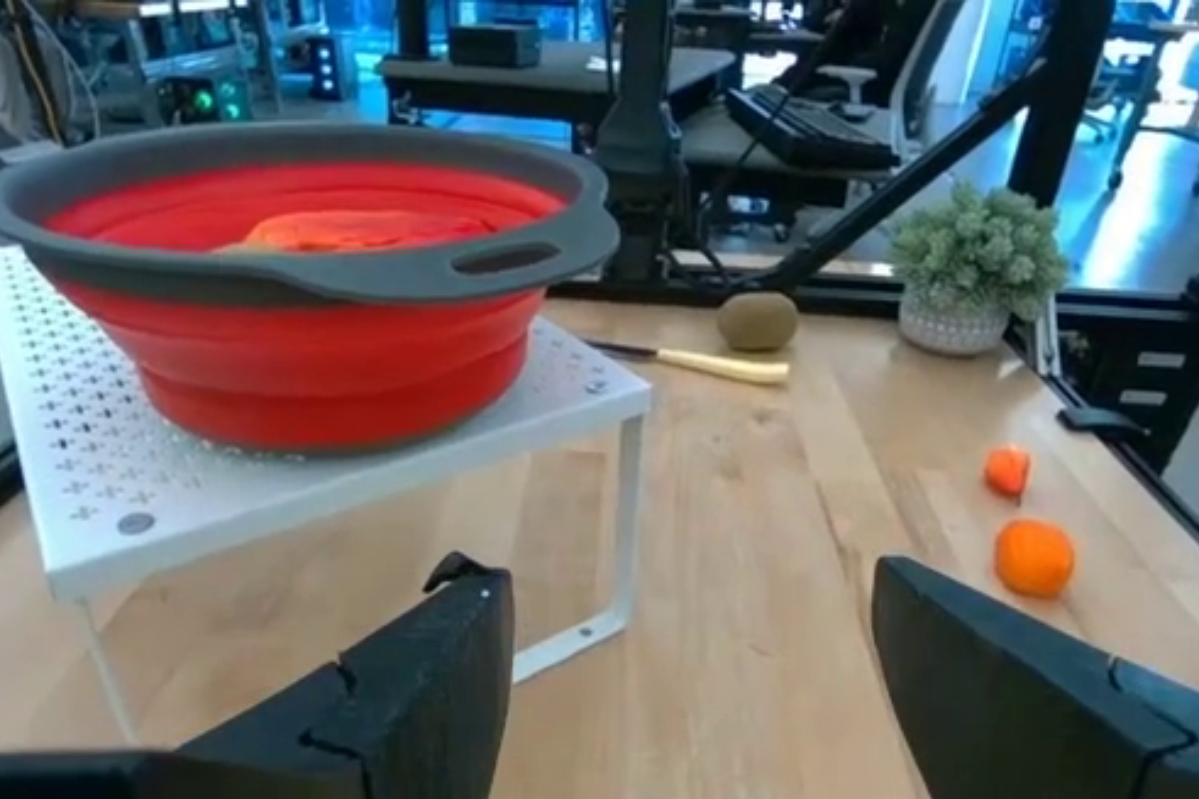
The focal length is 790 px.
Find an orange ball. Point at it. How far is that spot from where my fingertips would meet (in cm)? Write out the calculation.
Where the fingertips would meet: at (690, 585), depth: about 11.0 cm
Orange ball: at (1036, 558), depth: about 42.8 cm
Ahead = object depth - fingertip depth = 42.8 - 11.0 = 31.8 cm
Right of the fingertips: about 21.8 cm
Down from the fingertips: about 4.1 cm
Total distance = sqrt(ahead^2 + right^2 + down^2) = sqrt(31.8^2 + 21.8^2 + 4.1^2) = 38.8 cm
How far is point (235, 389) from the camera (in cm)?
23.3
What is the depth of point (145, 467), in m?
0.26
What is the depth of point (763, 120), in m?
1.16
